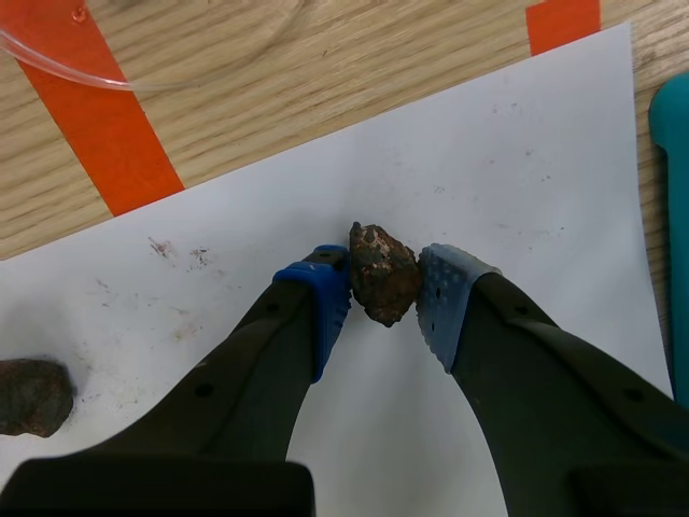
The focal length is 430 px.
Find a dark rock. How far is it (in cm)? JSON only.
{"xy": [37, 390], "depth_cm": 11.1}
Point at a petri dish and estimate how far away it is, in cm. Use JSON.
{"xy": [166, 43], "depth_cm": 9.5}
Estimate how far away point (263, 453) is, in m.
0.090
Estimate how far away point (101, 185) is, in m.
0.105
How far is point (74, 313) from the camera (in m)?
0.116
